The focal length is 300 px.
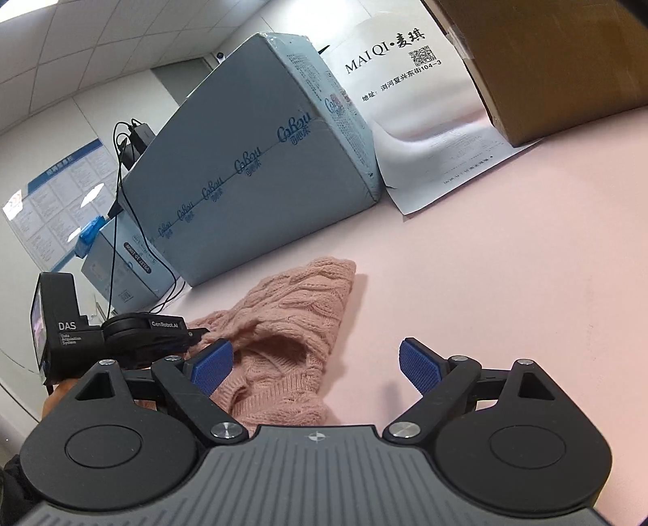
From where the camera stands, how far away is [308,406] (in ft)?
0.580

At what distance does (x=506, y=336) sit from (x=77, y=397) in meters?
0.192

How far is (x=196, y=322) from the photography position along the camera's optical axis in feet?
1.209

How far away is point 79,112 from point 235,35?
258.2 centimetres

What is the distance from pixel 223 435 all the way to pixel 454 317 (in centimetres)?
16.8

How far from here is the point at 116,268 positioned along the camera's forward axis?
793 mm

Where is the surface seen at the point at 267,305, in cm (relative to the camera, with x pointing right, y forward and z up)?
(-4.0, 25.8, -3.1)

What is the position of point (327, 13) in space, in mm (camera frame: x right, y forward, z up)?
(168, 2824, 3297)

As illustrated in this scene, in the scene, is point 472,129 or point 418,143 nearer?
point 472,129

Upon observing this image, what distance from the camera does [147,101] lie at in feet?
8.819

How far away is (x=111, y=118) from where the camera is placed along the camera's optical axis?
2305 millimetres

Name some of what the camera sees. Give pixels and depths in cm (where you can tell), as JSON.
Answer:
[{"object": "brown carton", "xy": [547, 61]}, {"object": "white bag", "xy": [405, 81], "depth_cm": 46.2}, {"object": "sweater", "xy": [292, 316], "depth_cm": 22.8}]

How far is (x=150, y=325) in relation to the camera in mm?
214

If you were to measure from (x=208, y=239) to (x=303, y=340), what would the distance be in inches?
15.08

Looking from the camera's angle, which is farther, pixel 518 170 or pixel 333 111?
pixel 333 111

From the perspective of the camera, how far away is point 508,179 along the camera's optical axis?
25.4cm

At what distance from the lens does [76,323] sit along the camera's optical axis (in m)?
0.180

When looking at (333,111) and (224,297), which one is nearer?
(333,111)
